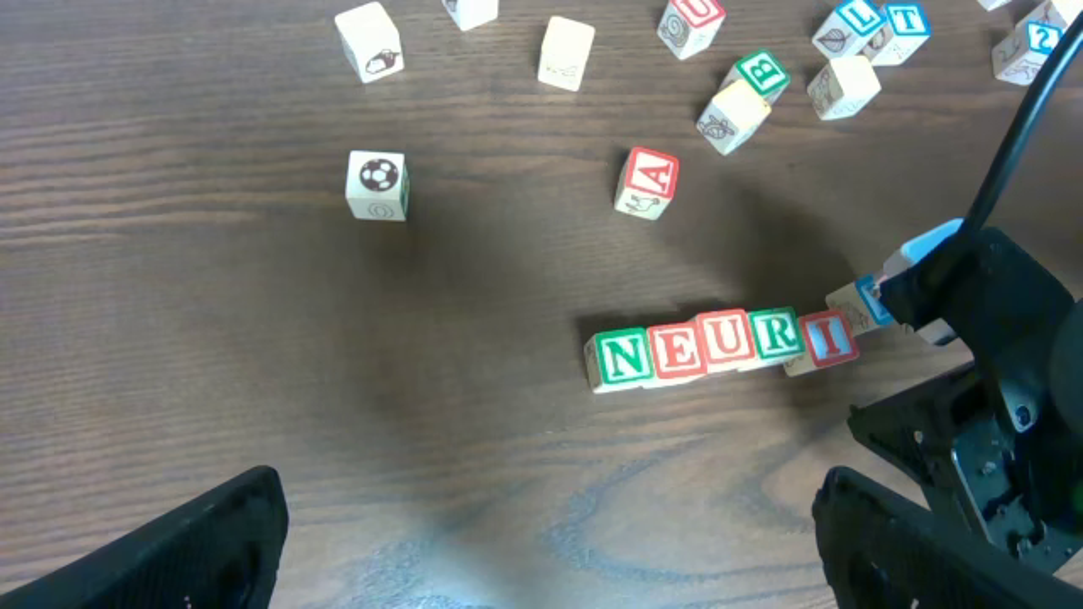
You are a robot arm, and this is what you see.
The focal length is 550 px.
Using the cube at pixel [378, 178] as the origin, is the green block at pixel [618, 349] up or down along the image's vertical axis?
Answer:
down
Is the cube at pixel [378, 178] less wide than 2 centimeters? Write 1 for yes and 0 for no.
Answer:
0
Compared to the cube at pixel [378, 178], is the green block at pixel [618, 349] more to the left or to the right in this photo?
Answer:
right
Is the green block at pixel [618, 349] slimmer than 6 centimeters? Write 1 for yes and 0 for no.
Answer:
1
